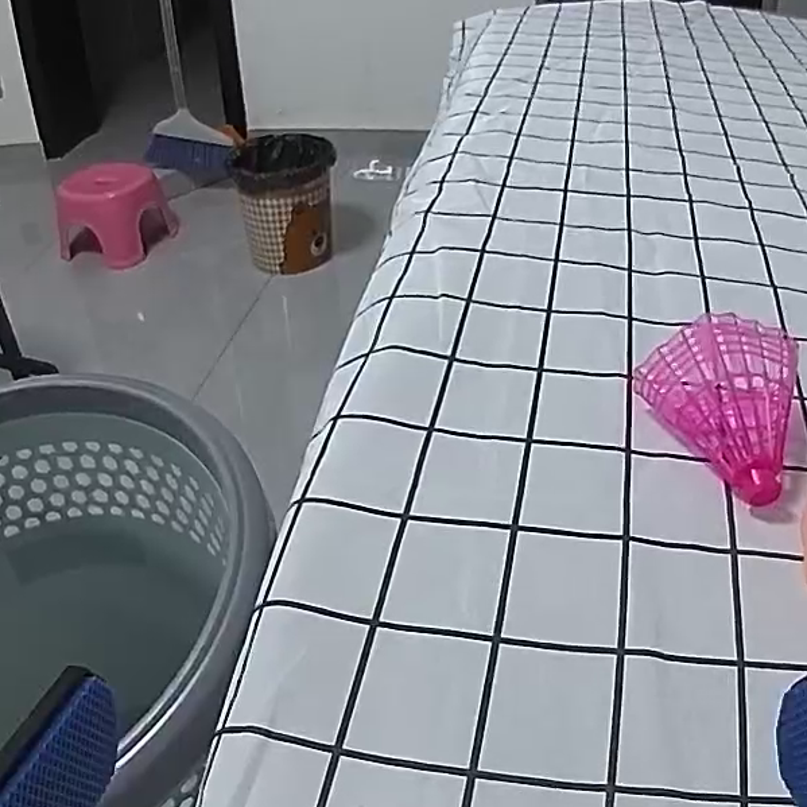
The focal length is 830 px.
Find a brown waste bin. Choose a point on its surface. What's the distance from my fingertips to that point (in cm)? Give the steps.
Where the fingertips would meet: at (449, 659), depth ≈ 13.1 cm
Brown waste bin: at (284, 205), depth ≈ 176.2 cm
Forward = object depth - fingertip depth = 176.2 - 13.1 = 163.1 cm
Right of the fingertips ≈ -36.9 cm
Down from the fingertips ≈ -56.4 cm
Distance = √(forward² + right² + down²) = √(163.1² + (-36.9)² + (-56.4)²) = 176.5 cm
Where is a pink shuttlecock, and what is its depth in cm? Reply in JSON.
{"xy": [726, 407], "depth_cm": 29.5}
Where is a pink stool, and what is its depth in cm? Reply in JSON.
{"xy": [113, 212], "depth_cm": 187.7}
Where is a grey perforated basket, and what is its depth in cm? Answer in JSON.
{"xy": [6, 582], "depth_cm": 43.9}
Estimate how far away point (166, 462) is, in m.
0.40
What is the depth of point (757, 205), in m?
0.48
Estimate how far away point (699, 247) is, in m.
0.44
